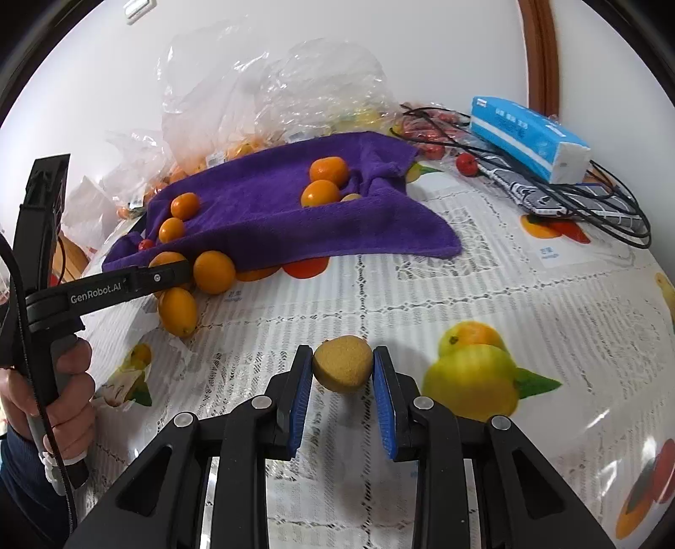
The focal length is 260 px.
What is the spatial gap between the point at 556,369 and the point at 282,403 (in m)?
0.139

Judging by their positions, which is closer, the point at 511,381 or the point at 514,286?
the point at 511,381

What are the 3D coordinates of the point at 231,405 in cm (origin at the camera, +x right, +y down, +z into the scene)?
(-6.1, 6.5, 12.5)

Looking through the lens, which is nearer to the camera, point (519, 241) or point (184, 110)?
point (519, 241)

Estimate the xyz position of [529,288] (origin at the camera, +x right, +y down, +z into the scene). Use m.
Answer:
(0.123, 0.001, 0.140)

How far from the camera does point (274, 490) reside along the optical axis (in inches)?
3.57

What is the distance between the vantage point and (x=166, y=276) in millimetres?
154

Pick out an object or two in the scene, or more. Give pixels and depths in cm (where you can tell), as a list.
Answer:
- worktop [484,275]: 15.5 cm
- tablecloth [464,275]: 16.0 cm
- small white fitting [139,7]
- small brown fruit [343,368]: 10.6 cm

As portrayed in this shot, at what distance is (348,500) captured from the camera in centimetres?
8.4

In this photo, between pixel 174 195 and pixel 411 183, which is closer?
pixel 411 183

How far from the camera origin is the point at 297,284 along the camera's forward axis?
0.183 metres

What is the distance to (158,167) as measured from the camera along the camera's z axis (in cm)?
31.6

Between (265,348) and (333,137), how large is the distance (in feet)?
0.938

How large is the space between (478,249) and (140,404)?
271 mm

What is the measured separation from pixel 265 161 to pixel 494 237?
12.09 inches

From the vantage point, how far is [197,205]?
11.57 inches

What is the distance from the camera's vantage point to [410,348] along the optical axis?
134 mm

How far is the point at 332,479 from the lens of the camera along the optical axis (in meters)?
0.092
